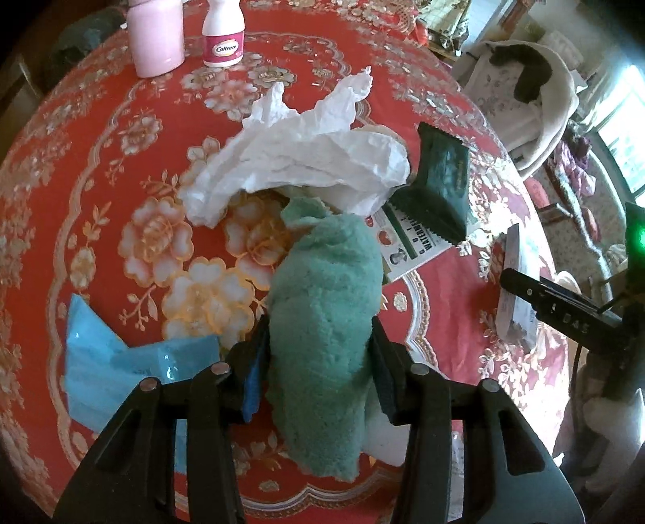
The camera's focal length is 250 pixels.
Need depth of the spot at x=489, y=423 from the camera. 4.8cm
Work out which of the spot at x=358, y=342 and the spot at x=390, y=57 is closer to the camera. the spot at x=358, y=342
Need the closer of the spot at x=443, y=204 and the spot at x=292, y=383 to the camera. the spot at x=292, y=383
Depth of the spot at x=276, y=450 from the viewer? 10.9cm
What depth does the camera see the spot at x=269, y=299 at? 10.8cm
